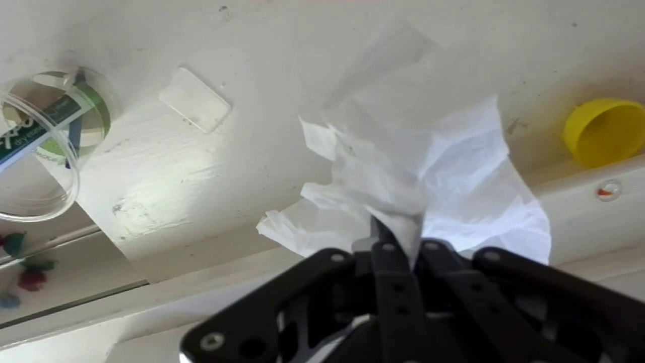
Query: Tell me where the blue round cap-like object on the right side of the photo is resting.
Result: The round cap-like object on the right is yellow, not blue, and it rests on the white surface.
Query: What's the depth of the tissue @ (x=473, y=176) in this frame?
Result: Around 14.7 centimeters
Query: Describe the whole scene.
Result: A black robotic gripper reaches over a scuffed white surface with a crumpled thin white sheet at its fingertips. Around it are a clear plastic container with a green label, a small white rectangular piece and a brightly coloured hollow object near the right edge. Some small colourful items are visible beyond the surface at the lower left.
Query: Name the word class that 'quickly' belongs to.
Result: Adverb
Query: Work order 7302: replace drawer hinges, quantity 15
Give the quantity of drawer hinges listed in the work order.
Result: 15 hinges
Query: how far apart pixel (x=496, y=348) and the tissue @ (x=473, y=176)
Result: Around 8.3 centimeters
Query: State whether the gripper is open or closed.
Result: The gripper looks closed, with its fingers pinched together.
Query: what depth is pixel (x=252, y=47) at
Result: Around 29.3 centimeters
